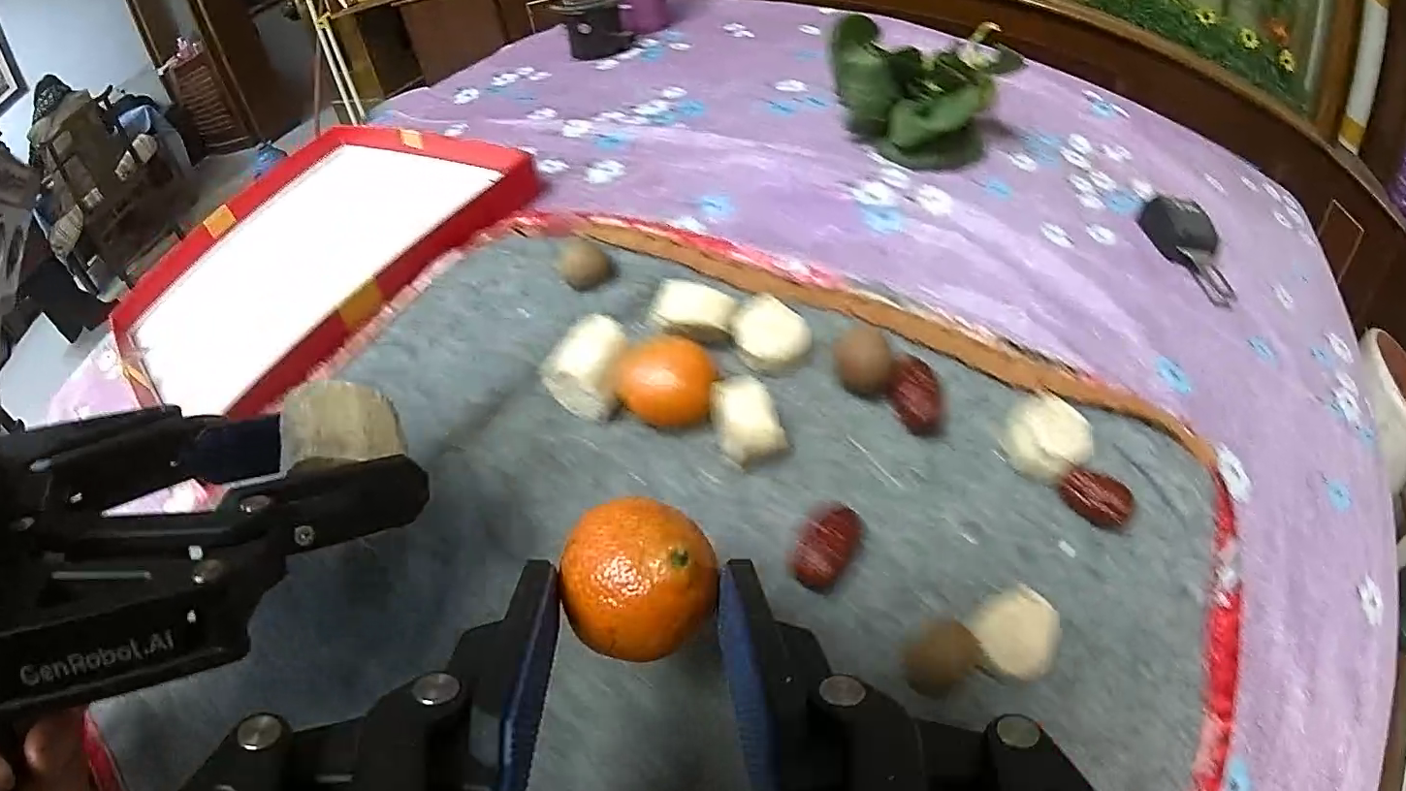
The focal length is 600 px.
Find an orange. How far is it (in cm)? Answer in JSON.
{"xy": [638, 567], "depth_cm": 10.9}
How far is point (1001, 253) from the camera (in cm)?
25.3
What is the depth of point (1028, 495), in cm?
17.4
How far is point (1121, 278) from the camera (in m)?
0.234
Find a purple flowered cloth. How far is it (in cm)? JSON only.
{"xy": [714, 129], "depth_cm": 36.3}
